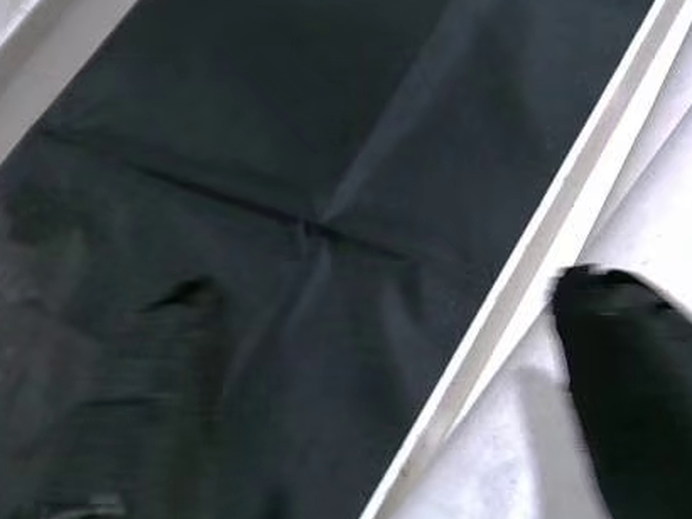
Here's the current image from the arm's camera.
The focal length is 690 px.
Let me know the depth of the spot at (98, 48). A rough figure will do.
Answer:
Roughly 0.31 metres.
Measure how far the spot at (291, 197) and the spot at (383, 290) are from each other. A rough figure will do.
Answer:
Roughly 0.05 metres.
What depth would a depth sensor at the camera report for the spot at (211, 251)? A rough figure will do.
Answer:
Roughly 0.24 metres.
